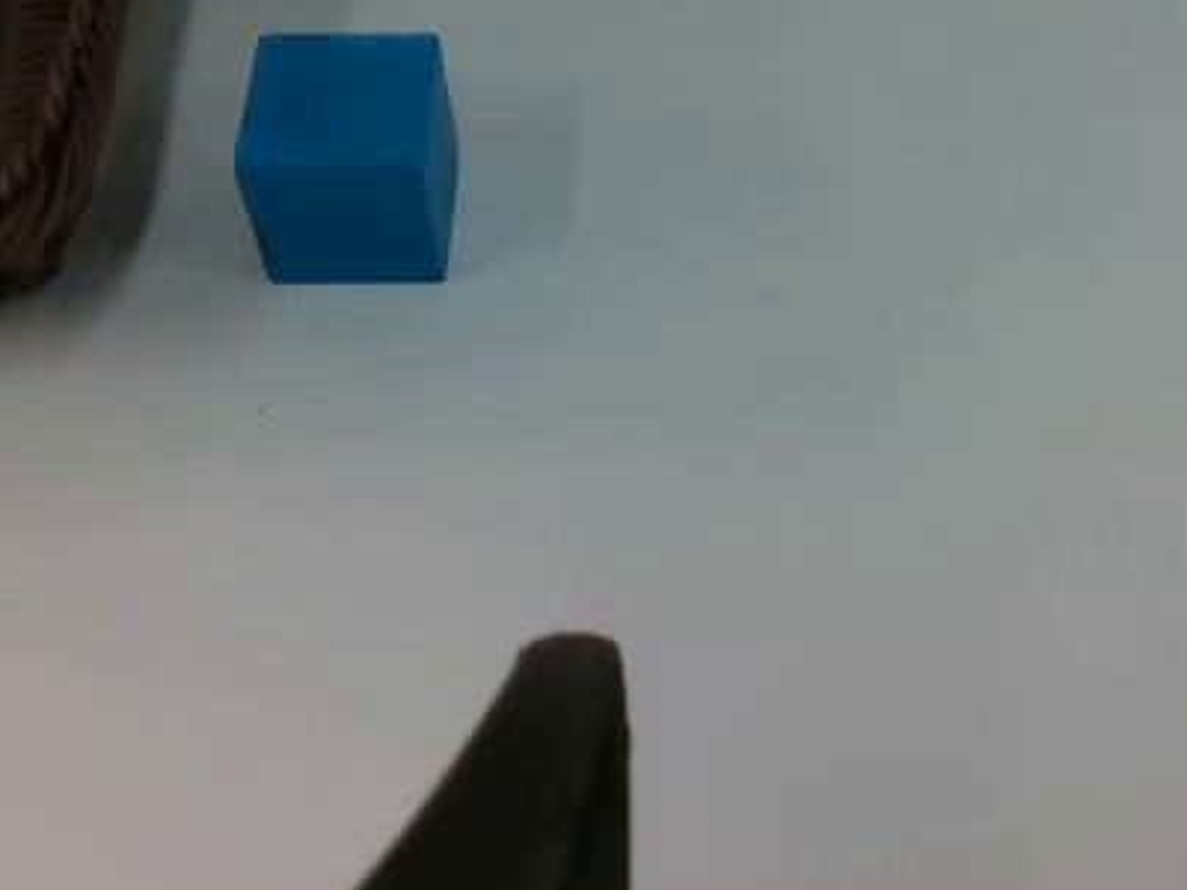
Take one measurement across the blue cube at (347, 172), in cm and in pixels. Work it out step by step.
True span ≈ 6.8 cm
Edge pixels: (347, 34), (347, 283)
Span in the image = 283 - 34 = 249 px
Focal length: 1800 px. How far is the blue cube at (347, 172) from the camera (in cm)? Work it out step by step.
Distance = focal length * true span / span in the image = 1800 * 6.8 / 249 = 49.2 cm
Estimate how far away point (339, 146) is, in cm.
46.6
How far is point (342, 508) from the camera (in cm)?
45.4
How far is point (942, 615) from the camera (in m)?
0.434
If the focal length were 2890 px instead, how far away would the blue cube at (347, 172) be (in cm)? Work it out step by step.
Distance = focal length * true span / span in the image = 2890 * 6.8 / 249 = 78.9 cm
